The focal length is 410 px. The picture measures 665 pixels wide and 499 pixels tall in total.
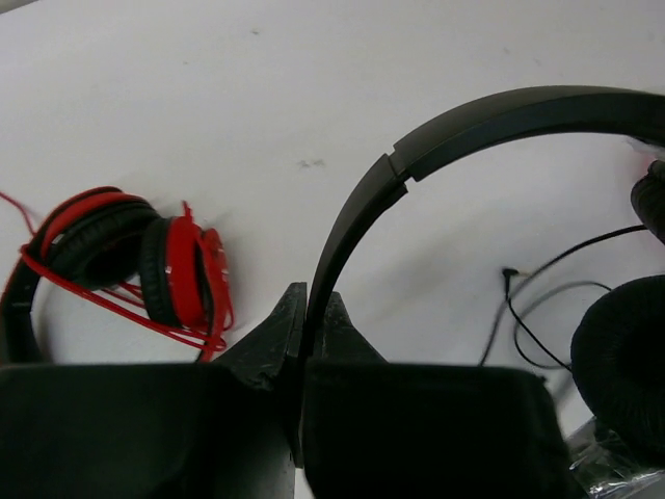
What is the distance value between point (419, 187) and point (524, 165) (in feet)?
0.376

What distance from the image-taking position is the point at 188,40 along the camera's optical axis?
427 millimetres

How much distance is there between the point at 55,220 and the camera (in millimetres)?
288

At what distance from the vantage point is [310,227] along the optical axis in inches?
15.01

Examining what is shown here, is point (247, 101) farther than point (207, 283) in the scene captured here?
Yes

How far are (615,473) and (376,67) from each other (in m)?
0.405

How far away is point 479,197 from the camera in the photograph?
40.2 cm

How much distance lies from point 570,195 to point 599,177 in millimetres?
41

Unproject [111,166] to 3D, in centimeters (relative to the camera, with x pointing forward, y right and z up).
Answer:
(38.4, -20.9, 8.2)

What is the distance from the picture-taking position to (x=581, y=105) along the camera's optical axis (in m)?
0.085

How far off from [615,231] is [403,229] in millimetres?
214

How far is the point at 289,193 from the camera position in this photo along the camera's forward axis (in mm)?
389

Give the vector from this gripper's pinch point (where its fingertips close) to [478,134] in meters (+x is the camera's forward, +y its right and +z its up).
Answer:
(-0.063, 0.037, 0.042)

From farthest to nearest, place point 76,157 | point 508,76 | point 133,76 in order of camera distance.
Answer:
point 508,76 > point 133,76 > point 76,157

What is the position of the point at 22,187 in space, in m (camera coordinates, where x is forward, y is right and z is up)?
(0.372, -0.286, 0.061)

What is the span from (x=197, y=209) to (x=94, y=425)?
367mm

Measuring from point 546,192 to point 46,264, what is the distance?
44.1cm

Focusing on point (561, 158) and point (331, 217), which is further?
point (561, 158)

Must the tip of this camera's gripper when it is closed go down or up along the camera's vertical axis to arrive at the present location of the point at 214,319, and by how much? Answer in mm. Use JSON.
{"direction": "down", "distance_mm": 32}

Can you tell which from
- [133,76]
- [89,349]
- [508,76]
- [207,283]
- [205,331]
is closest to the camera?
[207,283]

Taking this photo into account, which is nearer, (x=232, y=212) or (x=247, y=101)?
(x=232, y=212)

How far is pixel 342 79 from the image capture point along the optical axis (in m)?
0.427

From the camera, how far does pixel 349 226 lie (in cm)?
9.9

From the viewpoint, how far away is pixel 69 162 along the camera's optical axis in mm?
382

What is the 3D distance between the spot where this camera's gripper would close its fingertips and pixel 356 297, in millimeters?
220

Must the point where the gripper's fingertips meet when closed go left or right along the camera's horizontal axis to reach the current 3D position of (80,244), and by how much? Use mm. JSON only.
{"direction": "left", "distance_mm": 168}

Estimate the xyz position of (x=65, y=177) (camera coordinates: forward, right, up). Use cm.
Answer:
(37.8, -25.0, 7.1)
